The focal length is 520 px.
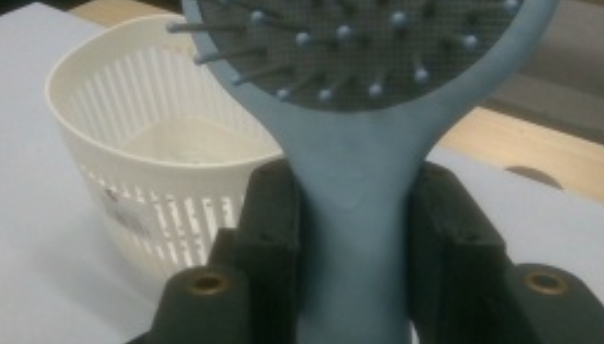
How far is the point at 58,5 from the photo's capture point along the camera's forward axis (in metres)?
0.688

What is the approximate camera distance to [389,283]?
9.0cm

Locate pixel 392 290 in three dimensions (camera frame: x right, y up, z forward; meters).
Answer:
(0.016, -0.021, 0.090)

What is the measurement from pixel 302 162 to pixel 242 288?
0.092 feet

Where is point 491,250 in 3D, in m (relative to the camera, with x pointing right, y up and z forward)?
(0.027, -0.011, 0.073)

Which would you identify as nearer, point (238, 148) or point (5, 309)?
point (5, 309)

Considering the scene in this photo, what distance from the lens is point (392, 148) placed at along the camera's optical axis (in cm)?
8.8

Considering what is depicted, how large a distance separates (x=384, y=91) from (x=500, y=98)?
172.6 centimetres

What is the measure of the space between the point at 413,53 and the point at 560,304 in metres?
0.043

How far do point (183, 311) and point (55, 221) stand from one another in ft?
0.979

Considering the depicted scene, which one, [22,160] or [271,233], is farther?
[22,160]

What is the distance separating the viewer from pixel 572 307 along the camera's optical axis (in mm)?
65

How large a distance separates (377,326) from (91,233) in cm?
27.1

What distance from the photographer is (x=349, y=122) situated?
8.8 cm

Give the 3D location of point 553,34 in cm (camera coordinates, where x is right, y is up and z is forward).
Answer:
(99.0, 54.3, 201.7)

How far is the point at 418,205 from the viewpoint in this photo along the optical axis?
0.287 feet

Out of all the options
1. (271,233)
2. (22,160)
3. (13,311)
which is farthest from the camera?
(22,160)

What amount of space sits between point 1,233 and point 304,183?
298 mm

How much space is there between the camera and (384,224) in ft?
0.293

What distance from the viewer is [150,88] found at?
328 millimetres

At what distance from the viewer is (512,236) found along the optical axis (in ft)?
1.022

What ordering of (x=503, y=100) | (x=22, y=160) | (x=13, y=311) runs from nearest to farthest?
(x=13, y=311) < (x=22, y=160) < (x=503, y=100)

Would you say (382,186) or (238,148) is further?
(238,148)
